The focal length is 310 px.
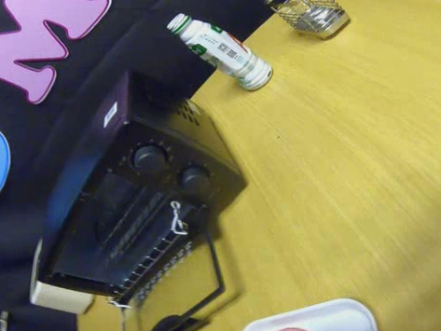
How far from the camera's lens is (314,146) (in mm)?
359

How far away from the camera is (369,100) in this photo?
0.328 metres

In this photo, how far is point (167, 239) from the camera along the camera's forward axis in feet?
1.322

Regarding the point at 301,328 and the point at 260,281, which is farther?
the point at 260,281

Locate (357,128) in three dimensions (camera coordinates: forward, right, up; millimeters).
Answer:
(322, 153, 53)

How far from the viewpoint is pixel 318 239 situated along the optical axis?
0.959 feet

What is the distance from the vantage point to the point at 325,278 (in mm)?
263

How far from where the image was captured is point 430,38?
0.293 m

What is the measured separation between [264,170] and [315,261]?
6.52 inches

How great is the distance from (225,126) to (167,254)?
0.262 m

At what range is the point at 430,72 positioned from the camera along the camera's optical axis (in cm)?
27.7

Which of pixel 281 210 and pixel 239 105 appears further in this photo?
pixel 239 105

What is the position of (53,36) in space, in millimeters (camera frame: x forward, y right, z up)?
(623, -415, 397)

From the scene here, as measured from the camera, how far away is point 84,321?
0.686 m

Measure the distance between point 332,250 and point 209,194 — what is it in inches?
6.96

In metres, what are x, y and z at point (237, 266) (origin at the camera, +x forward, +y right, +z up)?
(0.359, 0.020, -0.142)

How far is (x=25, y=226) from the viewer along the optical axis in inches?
32.36

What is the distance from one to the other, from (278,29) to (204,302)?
1.970 ft

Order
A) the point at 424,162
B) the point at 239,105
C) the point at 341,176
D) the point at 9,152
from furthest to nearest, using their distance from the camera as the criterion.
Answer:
the point at 9,152 > the point at 239,105 > the point at 341,176 > the point at 424,162

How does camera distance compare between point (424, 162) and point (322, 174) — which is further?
point (322, 174)

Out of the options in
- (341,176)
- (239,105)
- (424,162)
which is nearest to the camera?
(424,162)

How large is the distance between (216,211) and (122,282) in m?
0.226

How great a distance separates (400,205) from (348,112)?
153 millimetres
